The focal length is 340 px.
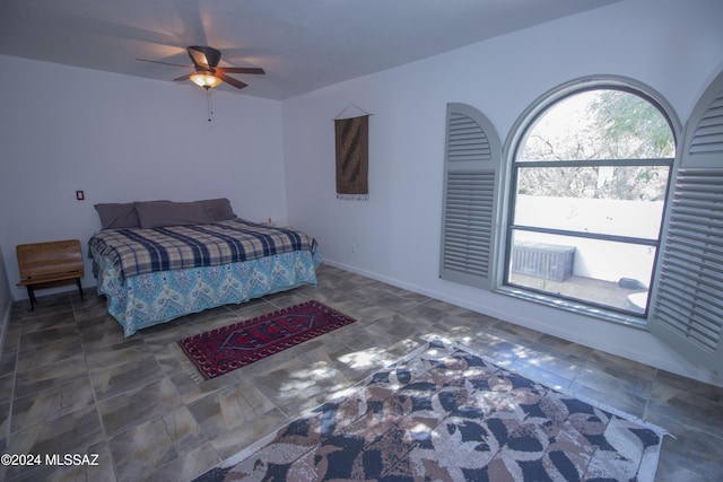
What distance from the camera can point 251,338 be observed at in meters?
2.96

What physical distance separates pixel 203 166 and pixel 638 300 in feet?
17.3

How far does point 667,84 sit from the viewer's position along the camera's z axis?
2.28 meters

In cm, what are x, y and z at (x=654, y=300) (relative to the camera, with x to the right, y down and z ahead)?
(210, 43, 245)

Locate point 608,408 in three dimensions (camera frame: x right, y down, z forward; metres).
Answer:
(1.51, 1.02, 2.09)

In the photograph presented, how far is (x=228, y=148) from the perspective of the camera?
5215mm

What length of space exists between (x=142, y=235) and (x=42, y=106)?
1809mm

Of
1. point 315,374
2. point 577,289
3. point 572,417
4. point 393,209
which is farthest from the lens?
point 393,209

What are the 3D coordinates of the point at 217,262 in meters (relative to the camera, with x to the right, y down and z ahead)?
(-1.43, 0.21, 3.38)

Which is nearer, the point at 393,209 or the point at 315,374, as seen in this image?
the point at 315,374

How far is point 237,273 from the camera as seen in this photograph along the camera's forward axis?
139 inches

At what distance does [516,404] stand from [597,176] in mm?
1944

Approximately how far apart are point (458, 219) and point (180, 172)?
3.83 metres

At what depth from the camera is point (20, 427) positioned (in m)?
1.91

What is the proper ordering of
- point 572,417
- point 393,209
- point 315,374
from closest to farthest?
point 572,417 < point 315,374 < point 393,209

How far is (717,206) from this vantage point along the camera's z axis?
2.00 metres

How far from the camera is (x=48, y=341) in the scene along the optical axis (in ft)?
9.39

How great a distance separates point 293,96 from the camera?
210 inches

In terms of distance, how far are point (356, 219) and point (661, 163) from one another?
10.5ft

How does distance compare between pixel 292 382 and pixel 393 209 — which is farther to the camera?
pixel 393 209

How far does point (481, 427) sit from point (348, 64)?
3.63m

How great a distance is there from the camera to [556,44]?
107 inches

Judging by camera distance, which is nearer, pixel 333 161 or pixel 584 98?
pixel 584 98
